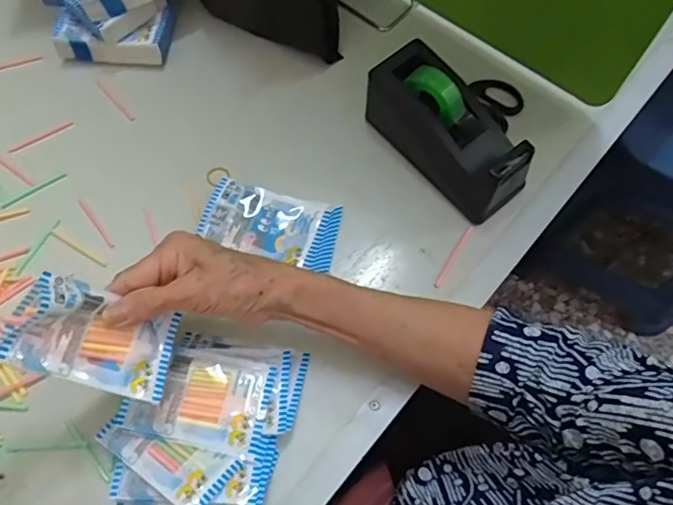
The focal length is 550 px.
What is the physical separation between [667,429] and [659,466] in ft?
0.08

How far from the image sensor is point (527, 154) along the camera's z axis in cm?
42.9

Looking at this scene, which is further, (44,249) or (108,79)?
(108,79)

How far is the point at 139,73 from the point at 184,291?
0.986ft

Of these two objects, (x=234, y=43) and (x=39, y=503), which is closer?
(x=39, y=503)

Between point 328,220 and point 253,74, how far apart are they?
19.3 cm

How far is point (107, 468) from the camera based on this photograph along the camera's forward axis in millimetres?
409

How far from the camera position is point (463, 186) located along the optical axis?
45.4cm

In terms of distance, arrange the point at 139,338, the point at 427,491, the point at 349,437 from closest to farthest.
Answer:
the point at 139,338 < the point at 349,437 < the point at 427,491

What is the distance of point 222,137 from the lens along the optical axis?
558 mm

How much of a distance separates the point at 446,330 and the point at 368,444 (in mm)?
115

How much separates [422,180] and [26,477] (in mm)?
395

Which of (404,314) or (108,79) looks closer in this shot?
(404,314)

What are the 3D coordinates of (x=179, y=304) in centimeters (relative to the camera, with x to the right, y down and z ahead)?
(-10.3, 3.4, 35.7)

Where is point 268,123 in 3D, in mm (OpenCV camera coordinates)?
(-68, -130, 552)

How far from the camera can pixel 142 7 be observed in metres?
0.52

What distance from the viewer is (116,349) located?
359 mm

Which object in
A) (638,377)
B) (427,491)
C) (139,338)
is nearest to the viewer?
(638,377)

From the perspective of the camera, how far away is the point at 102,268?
46.9 cm

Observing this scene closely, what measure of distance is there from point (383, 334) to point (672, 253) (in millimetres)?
1061

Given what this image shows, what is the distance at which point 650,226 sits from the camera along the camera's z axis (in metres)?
1.14

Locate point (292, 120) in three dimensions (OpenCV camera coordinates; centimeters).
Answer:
(-4.5, -13.2, 54.7)

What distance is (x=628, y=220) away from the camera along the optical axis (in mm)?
1196
